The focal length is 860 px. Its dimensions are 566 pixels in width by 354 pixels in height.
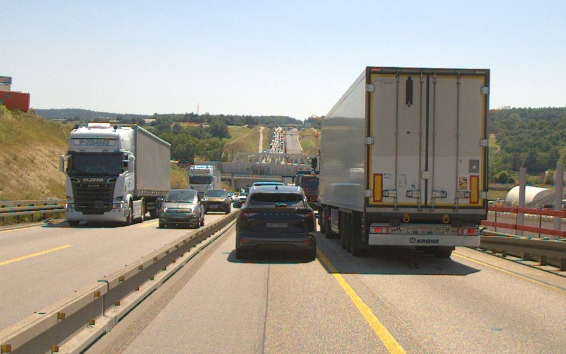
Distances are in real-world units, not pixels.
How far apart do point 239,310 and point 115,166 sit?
83.8 feet

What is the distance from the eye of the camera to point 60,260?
17743 mm

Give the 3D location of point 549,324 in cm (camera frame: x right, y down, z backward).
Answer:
(310, 164, -994)

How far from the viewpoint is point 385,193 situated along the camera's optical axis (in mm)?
17479

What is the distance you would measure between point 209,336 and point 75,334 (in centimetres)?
154

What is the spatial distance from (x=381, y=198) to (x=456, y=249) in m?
3.56

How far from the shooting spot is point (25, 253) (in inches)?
758

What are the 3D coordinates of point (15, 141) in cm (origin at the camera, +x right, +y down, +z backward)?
(-2076, -259, -6667)

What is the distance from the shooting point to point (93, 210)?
34.6m

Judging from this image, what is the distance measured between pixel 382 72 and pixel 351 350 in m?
10.1

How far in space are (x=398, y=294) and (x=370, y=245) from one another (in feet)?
23.7

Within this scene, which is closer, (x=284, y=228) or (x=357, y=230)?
(x=284, y=228)

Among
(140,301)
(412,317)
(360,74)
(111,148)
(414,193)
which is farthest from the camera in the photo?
(111,148)

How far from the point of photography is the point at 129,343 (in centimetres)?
847

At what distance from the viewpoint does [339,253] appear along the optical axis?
68.1 ft

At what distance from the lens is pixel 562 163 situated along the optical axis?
1316 inches

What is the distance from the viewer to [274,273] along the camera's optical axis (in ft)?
51.4

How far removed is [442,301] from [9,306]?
5.89m

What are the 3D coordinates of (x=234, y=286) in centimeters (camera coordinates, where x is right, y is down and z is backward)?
(-77, 164, -1353)

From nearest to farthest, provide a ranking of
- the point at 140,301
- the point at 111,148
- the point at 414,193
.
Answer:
the point at 140,301
the point at 414,193
the point at 111,148

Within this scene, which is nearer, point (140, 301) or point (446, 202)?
point (140, 301)

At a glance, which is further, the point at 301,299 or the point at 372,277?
the point at 372,277

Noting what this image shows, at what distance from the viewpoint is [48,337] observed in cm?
699
